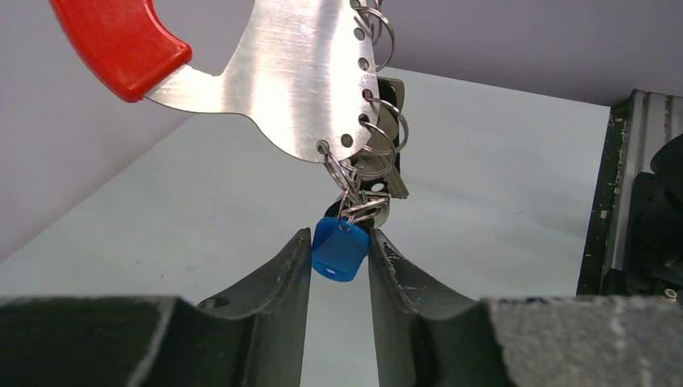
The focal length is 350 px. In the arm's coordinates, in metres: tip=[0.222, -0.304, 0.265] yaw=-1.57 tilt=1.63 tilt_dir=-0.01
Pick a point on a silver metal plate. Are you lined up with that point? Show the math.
Silver metal plate: pixel (292, 81)
Going straight down, the gripper lands at: (340, 238)
Offset right in the image ≈ -0.006 m
Offset up in the image ≈ 0.012 m
Image right, in the arm's axes = (cos(yaw), sin(yaw)) = (cos(-1.57), sin(-1.57)) = (0.001, -1.000)
Image up, in the arm's axes = (-sin(yaw), cos(yaw)) = (1.000, 0.001)
Move = offset right × image right + offset up × image up = -0.006 × (0.001, -1.000) + 0.012 × (1.000, 0.001) = (0.012, 0.006) m
New position = tip + move = (0.222, -0.304) + (0.012, 0.006) = (0.234, -0.298) m
Distance to move = √(0.012² + 0.006²) = 0.013 m
Lined up (within 0.02 m)? 0.013 < 0.02, so yes
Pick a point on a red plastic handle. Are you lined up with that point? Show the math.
Red plastic handle: pixel (129, 50)
Going straight down, the gripper lands at: (340, 238)
Offset right in the image ≈ -0.036 m
Offset up in the image ≈ -0.010 m (as if seen from straight overhead; perspective puts the point's pixel above the landing spot)
Image right, in the arm's axes = (cos(yaw), sin(yaw)) = (cos(-1.57), sin(-1.57)) = (0.001, -1.000)
Image up, in the arm's axes = (-sin(yaw), cos(yaw)) = (1.000, 0.001)
Move = offset right × image right + offset up × image up = -0.036 × (0.001, -1.000) + (-0.010) × (1.000, 0.001) = (-0.010, 0.036) m
New position = tip + move = (0.222, -0.304) + (-0.010, 0.036) = (0.212, -0.268) m
Distance to move = √((-0.010)² + 0.036²) = 0.037 m
Lined up (within 0.02 m)? 0.037 ≥ 0.02, so no
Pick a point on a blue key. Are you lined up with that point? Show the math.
Blue key: pixel (340, 247)
Going straight down, the gripper lands at: (340, 238)
Offset right in the image ≈ 0.001 m
Offset up in the image ≈ -0.010 m
Image right, in the arm's axes = (cos(yaw), sin(yaw)) = (cos(-1.57), sin(-1.57)) = (0.001, -1.000)
Image up, in the arm's axes = (-sin(yaw), cos(yaw)) = (1.000, 0.001)
Move = offset right × image right + offset up × image up = 0.001 × (0.001, -1.000) + (-0.010) × (1.000, 0.001) = (-0.010, -0.001) m
New position = tip + move = (0.222, -0.304) + (-0.010, -0.001) = (0.212, -0.305) m
Distance to move = √((-0.010)² + (-0.001)²) = 0.010 m
Lined up (within 0.02 m)? 0.010 < 0.02, so yes
